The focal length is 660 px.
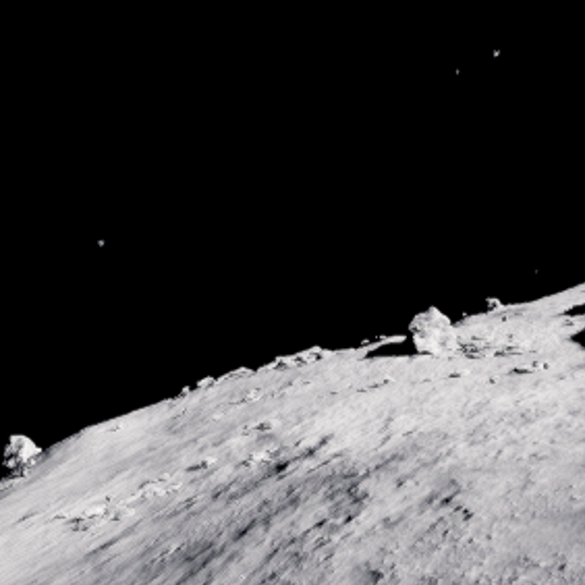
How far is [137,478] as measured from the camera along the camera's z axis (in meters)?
31.1

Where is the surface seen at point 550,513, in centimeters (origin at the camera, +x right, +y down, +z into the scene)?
(355, 308, 875)

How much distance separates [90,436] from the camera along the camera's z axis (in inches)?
2022

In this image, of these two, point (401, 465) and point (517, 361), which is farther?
point (517, 361)

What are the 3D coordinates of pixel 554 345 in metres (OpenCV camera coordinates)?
(15.84, 3.58, 40.45)

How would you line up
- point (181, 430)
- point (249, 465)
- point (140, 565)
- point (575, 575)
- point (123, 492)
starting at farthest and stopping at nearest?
point (181, 430)
point (123, 492)
point (249, 465)
point (140, 565)
point (575, 575)

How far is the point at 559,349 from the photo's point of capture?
3864cm

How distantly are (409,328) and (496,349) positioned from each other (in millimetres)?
7246

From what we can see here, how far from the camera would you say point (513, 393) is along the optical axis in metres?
26.6

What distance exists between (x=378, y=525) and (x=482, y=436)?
6.76m

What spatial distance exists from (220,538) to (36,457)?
146 ft

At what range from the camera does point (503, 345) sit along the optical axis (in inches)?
1644

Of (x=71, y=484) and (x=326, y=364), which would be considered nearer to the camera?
(x=71, y=484)

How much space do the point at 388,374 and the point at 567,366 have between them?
11.8m

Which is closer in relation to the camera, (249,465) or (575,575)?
(575,575)

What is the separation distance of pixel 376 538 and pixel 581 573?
14.9 feet

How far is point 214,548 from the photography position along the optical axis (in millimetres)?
14136

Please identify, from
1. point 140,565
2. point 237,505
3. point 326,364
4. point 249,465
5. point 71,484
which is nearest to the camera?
point 140,565

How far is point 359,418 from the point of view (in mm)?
30858

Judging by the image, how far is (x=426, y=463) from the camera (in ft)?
50.0

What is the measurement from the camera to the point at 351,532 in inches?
448

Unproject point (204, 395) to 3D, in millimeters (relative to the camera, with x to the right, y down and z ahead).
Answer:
(-7473, 9059, 55134)

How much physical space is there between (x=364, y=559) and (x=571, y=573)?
3794 mm
